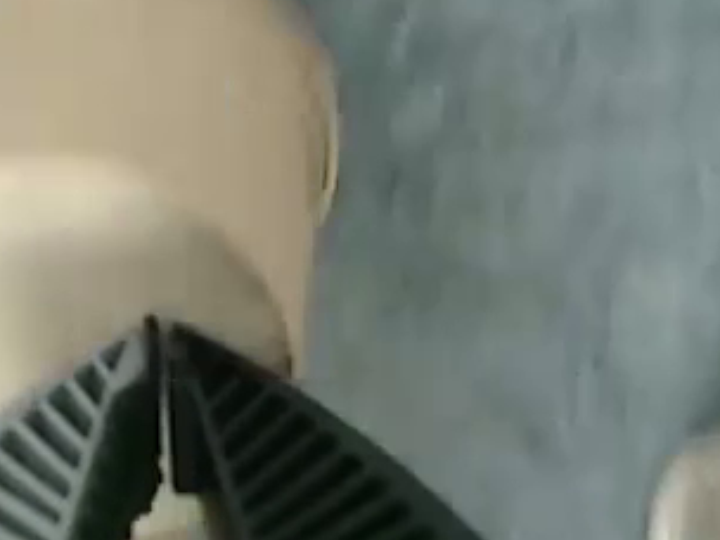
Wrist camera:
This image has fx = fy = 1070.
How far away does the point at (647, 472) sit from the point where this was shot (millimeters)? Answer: Looks like 192 mm.
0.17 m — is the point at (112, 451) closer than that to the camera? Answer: Yes
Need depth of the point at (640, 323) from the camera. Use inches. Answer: 7.4 in or so.
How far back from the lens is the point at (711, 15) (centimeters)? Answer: 18.2 cm, roughly.
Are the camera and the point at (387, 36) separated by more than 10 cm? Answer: Yes
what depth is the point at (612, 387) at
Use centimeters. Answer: Around 18.9 cm.
